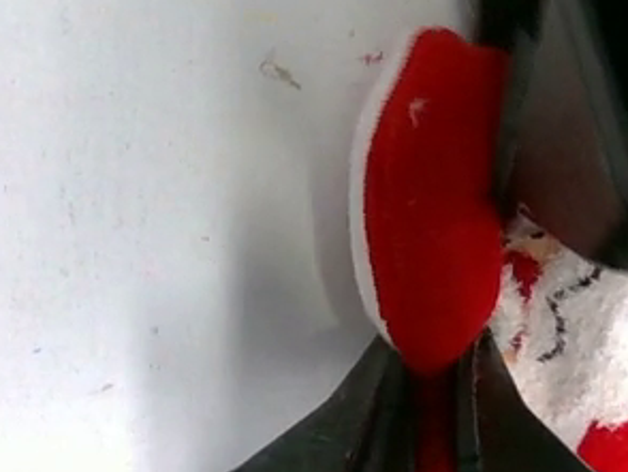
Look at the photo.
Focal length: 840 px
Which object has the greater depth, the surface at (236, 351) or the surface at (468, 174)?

The surface at (236, 351)

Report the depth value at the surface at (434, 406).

About 13.1 centimetres

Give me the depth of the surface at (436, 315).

About 12.5 centimetres

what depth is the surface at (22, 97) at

About 13.4 centimetres

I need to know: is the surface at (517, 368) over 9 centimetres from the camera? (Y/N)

Y

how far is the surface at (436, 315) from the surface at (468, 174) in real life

About 2.2 centimetres

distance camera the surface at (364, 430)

About 9.7 centimetres

